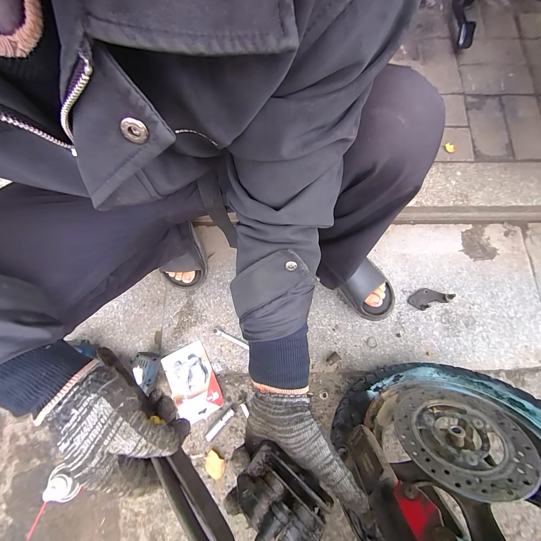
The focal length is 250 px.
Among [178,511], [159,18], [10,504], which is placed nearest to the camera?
[159,18]

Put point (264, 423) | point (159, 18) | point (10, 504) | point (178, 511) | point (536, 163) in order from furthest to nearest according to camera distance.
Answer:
point (536, 163) > point (10, 504) > point (264, 423) > point (178, 511) > point (159, 18)

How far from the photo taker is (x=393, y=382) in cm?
53.6

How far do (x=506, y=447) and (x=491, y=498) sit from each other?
3.43 inches

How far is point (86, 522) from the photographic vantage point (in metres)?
0.540

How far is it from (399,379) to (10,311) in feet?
2.099

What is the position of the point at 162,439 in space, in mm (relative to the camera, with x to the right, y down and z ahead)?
(-100, 157, 229)

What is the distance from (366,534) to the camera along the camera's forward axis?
0.330 meters

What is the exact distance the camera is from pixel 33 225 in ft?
1.042

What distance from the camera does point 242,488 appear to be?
0.255 metres

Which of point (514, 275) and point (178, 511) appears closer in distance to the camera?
point (178, 511)

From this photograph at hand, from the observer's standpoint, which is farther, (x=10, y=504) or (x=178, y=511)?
(x=10, y=504)

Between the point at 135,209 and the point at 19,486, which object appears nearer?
the point at 135,209

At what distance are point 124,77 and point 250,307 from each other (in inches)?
9.03

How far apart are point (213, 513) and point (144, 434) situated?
9.4cm

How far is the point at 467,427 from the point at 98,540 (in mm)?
775

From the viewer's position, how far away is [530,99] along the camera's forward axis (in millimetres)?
679

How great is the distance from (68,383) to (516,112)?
1076 mm

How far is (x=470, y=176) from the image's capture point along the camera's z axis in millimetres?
639

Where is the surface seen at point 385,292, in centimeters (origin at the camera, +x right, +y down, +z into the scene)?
(27.8, 5.3, 59.8)

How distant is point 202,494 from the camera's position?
22.7 centimetres

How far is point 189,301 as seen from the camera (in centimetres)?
65.5

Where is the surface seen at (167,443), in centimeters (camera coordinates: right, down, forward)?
(-9.6, 16.2, 23.0)
